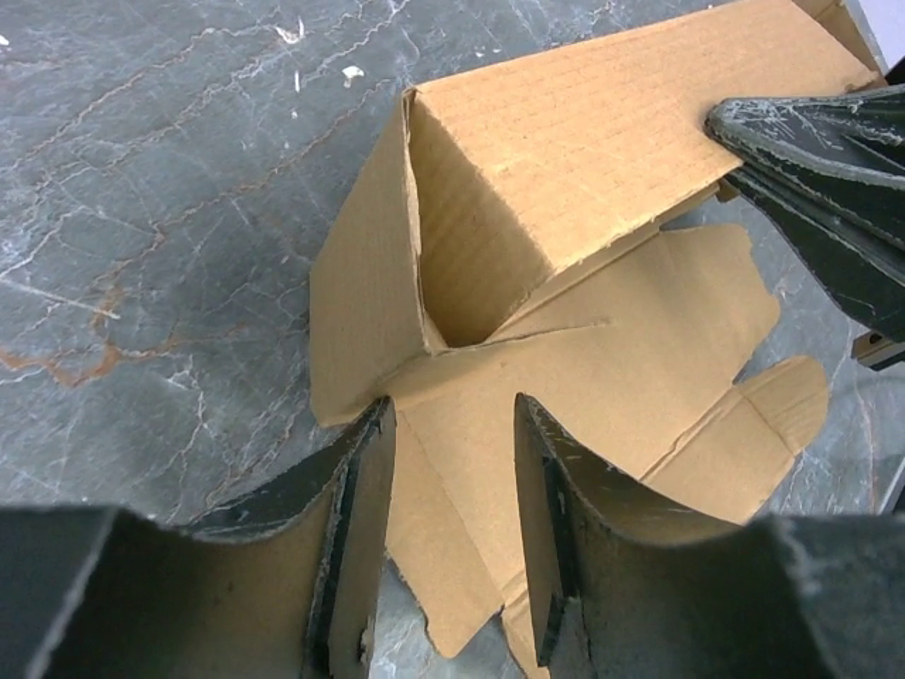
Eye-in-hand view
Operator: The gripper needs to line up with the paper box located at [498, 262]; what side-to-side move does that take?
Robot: That's 1.0 cm to the right.
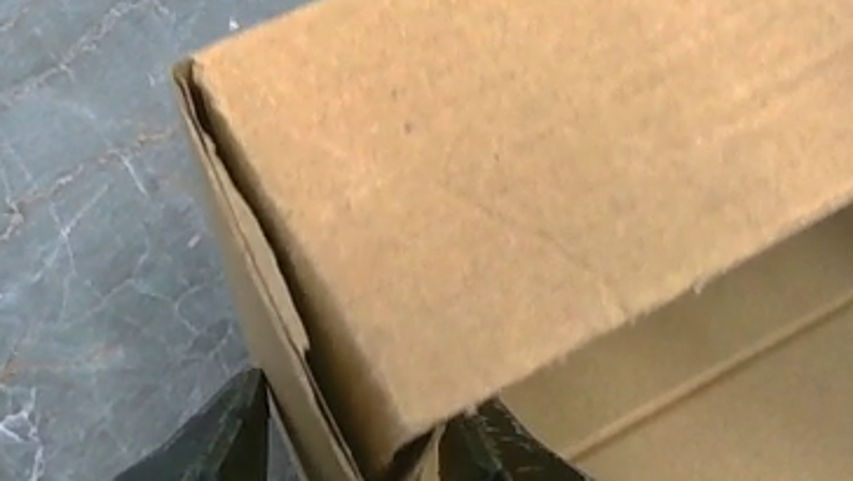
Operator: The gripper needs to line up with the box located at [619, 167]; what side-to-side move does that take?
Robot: That's 2.9 cm to the right.
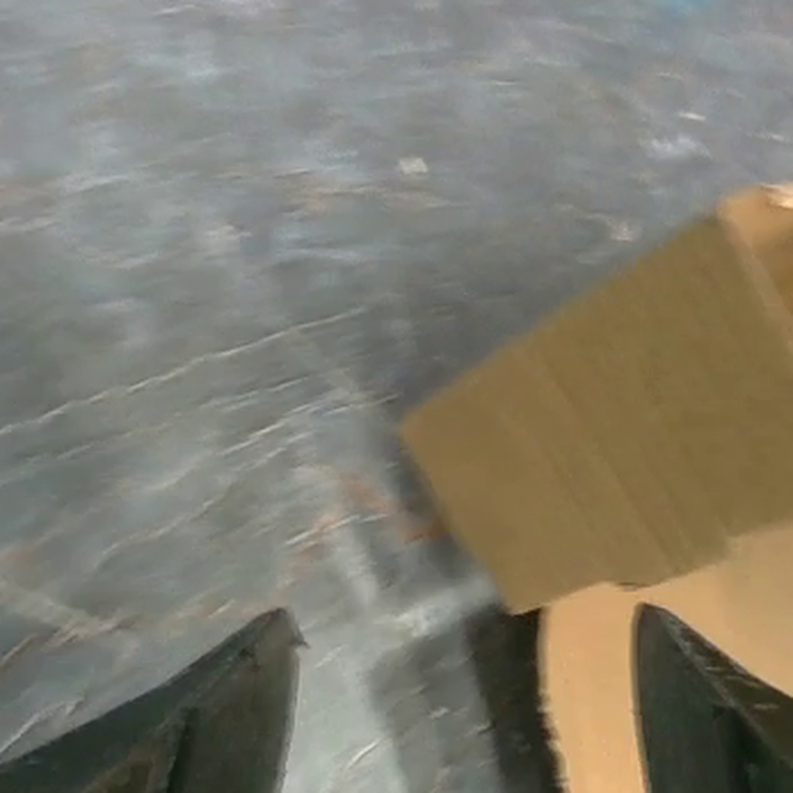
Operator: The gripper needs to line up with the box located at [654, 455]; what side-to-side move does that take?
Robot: That's 3.6 cm to the right.
